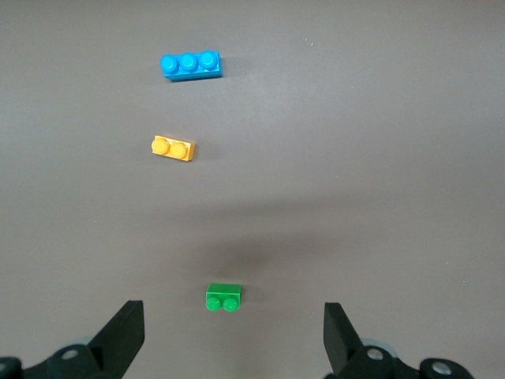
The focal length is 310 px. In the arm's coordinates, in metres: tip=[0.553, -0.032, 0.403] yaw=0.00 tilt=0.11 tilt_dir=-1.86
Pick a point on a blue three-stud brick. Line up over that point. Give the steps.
Blue three-stud brick: pixel (190, 65)
Spot straight below the gripper: (256, 183)
Offset right in the picture ≈ -0.101 m
Offset up in the picture ≈ 0.198 m
Picture right, in the arm's axes = (cos(yaw), sin(yaw)) = (cos(0.00), sin(0.00)) = (1.000, 0.000)
Picture up, in the arm's axes = (-sin(yaw), cos(yaw)) = (0.000, 1.000)
Move = offset right * picture right + offset up * picture up = -0.101 * (1.000, 0.000) + 0.198 * (0.000, 1.000) = (-0.101, 0.198) m
New position = tip + move = (0.553, -0.032) + (-0.101, 0.198) = (0.452, 0.166) m
Length of the move = sqrt((-0.101)^2 + 0.198^2) = 0.222 m
Lined up to begin with (within 0.02 m)? 0.222 >= 0.02, so no
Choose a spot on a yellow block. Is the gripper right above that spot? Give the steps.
Yellow block: pixel (173, 148)
Spot straight below the gripper: (256, 183)
Offset right in the picture ≈ -0.136 m
Offset up in the picture ≈ 0.069 m
Picture right, in the arm's axes = (cos(yaw), sin(yaw)) = (cos(0.00), sin(0.00)) = (1.000, 0.000)
Picture up, in the arm's axes = (-sin(yaw), cos(yaw)) = (0.000, 1.000)
Move = offset right * picture right + offset up * picture up = -0.136 * (1.000, 0.000) + 0.069 * (0.000, 1.000) = (-0.136, 0.069) m
New position = tip + move = (0.553, -0.032) + (-0.136, 0.069) = (0.417, 0.037) m
Length of the move = sqrt((-0.136)^2 + 0.069^2) = 0.153 m
Lined up (within 0.02 m)? 0.153 >= 0.02, so no
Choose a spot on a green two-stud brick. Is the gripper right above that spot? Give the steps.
Green two-stud brick: pixel (224, 298)
Spot straight below the gripper: (256, 183)
Offset right in the picture ≈ -0.062 m
Offset up in the picture ≈ -0.207 m
Picture right, in the arm's axes = (cos(yaw), sin(yaw)) = (cos(0.00), sin(0.00)) = (1.000, 0.000)
Picture up, in the arm's axes = (-sin(yaw), cos(yaw)) = (0.000, 1.000)
Move = offset right * picture right + offset up * picture up = -0.062 * (1.000, 0.000) + (-0.207) * (0.000, 1.000) = (-0.062, -0.207) m
New position = tip + move = (0.553, -0.032) + (-0.062, -0.207) = (0.491, -0.239) m
Length of the move = sqrt((-0.062)^2 + (-0.207)^2) = 0.216 m
Lined up (within 0.02 m)? 0.216 >= 0.02, so no
